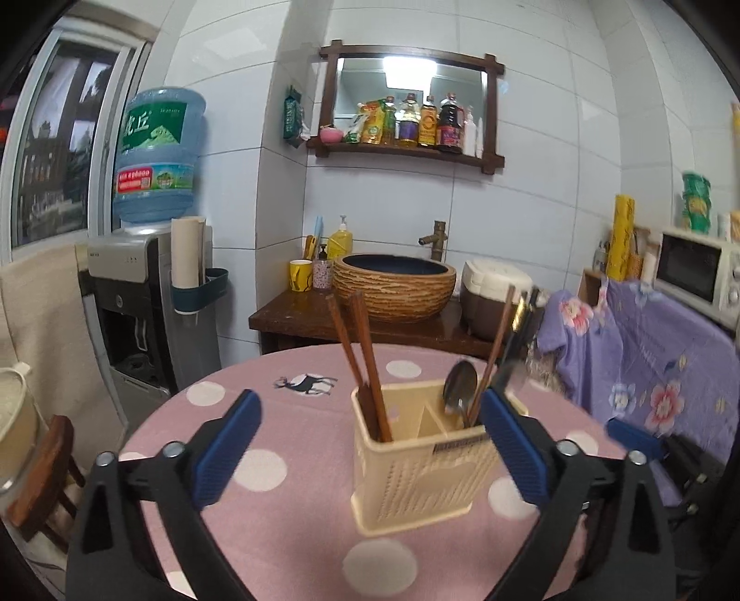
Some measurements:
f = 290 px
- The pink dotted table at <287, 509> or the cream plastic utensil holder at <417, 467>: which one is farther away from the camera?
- The pink dotted table
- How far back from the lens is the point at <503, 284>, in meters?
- 0.631 meters
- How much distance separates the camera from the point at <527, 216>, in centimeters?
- 100.1 centimeters
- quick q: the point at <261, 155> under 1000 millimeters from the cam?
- Yes
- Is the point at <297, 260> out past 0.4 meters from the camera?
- Yes
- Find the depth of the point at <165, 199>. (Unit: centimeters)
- 54.9 centimeters
